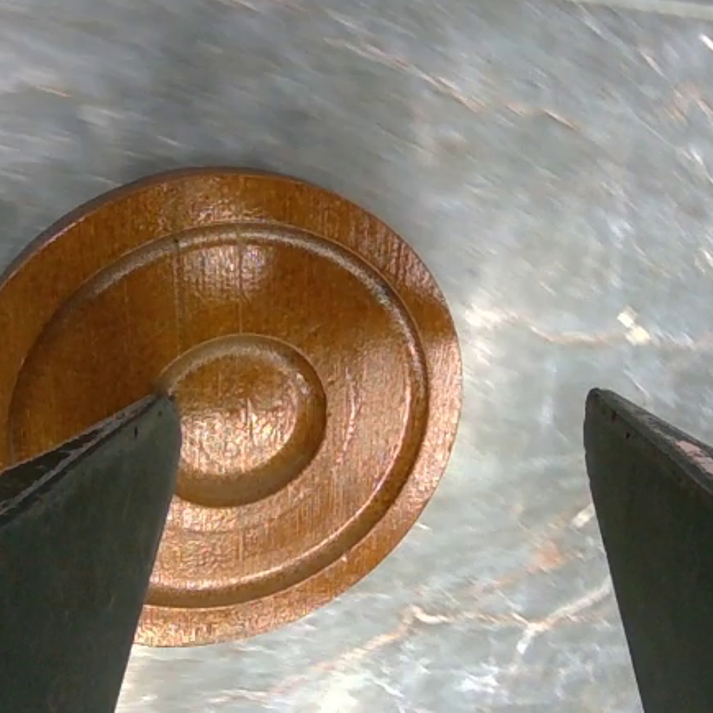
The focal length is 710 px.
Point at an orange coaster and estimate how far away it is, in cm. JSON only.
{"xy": [222, 290], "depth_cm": 14.3}
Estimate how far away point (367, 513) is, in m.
0.170
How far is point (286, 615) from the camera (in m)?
0.171
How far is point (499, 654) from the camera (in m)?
0.223
